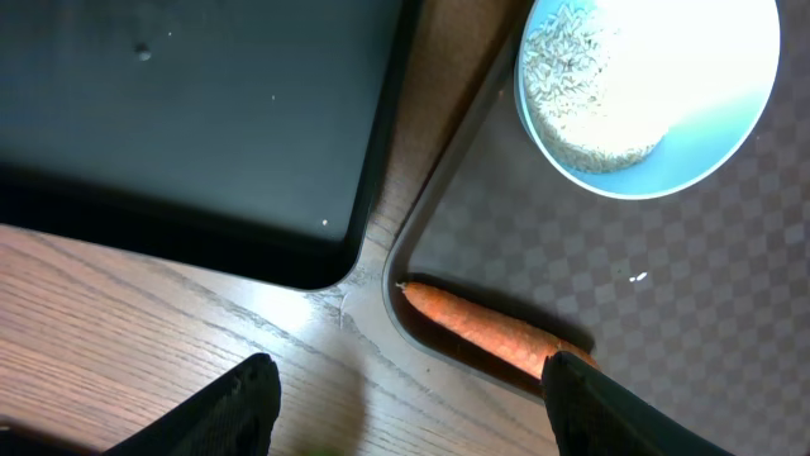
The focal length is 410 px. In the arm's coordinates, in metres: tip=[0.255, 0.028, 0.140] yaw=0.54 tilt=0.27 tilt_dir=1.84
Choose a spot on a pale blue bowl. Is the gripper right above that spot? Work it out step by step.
Pale blue bowl: at (727, 50)
Where the gripper would land: (387, 235)
Error right in the image ≈ 0.164 m
Error up in the image ≈ 0.100 m
Image right, in the arm's axes = (cos(yaw), sin(yaw)) = (cos(0.54), sin(0.54)) = (0.858, 0.514)
Image up, in the arm's axes = (-sin(yaw), cos(yaw)) = (-0.514, 0.858)
Move = error right × image right + error up × image up = 0.164 × (0.858, 0.514) + 0.100 × (-0.514, 0.858) = (0.089, 0.170) m
New position = tip + move = (0.255, 0.028) + (0.089, 0.170) = (0.344, 0.198) m
Distance to move = √(0.089² + 0.170²) = 0.192 m
Lined up (within 0.02 m)? 0.192 ≥ 0.02, so no
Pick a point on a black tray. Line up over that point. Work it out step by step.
Black tray: at (198, 113)
Where the gripper would land: (387, 235)
Error right in the image ≈ -0.102 m
Error up in the image ≈ 0.067 m
Image right, in the arm's axes = (cos(yaw), sin(yaw)) = (cos(0.54), sin(0.54)) = (0.858, 0.514)
Image up, in the arm's axes = (-sin(yaw), cos(yaw)) = (-0.514, 0.858)
Move = error right × image right + error up × image up = -0.102 × (0.858, 0.514) + 0.067 × (-0.514, 0.858) = (-0.122, 0.005) m
New position = tip + move = (0.255, 0.028) + (-0.122, 0.005) = (0.133, 0.033) m
Distance to move = √((-0.122)² + 0.005²) = 0.122 m
Lined up before moving (within 0.02 m)? 0.122 ≥ 0.02, so no
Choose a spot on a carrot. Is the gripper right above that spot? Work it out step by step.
Carrot: at (522, 343)
Where the gripper would land: (387, 235)
Error right in the image ≈ 0.076 m
Error up in the image ≈ -0.058 m
Image right, in the arm's axes = (cos(yaw), sin(yaw)) = (cos(0.54), sin(0.54)) = (0.858, 0.514)
Image up, in the arm's axes = (-sin(yaw), cos(yaw)) = (-0.514, 0.858)
Move = error right × image right + error up × image up = 0.076 × (0.858, 0.514) + (-0.058) × (-0.514, 0.858) = (0.095, -0.011) m
New position = tip + move = (0.255, 0.028) + (0.095, -0.011) = (0.350, 0.017) m
Distance to move = √(0.095² + (-0.011)²) = 0.096 m
Lined up (within 0.02 m)? 0.096 ≥ 0.02, so no
